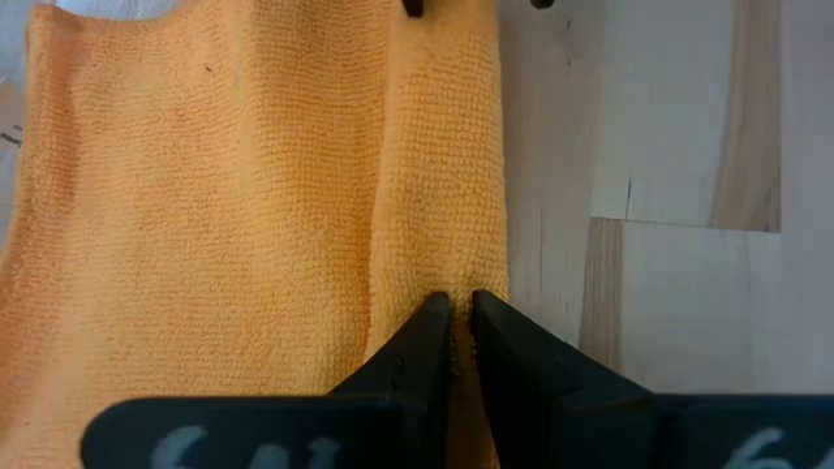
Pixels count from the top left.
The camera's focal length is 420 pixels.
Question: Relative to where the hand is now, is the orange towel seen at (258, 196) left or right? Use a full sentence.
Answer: Compared with the jaws, the orange towel is off to the left.

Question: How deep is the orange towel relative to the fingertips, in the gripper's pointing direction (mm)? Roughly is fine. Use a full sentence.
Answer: Looking down the gripper's axis, the fingertips are behind the orange towel by 25 millimeters.

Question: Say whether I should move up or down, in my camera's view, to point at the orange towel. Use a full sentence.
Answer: Seen from the hand camera, aiming at the orange towel calls for a shift up.

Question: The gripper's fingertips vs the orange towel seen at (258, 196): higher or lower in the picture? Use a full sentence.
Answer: The gripper's fingertips are lower in the picture.

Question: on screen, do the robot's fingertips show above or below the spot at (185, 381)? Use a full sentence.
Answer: In the camera image, the robot's fingertips are above the spot at (185, 381).

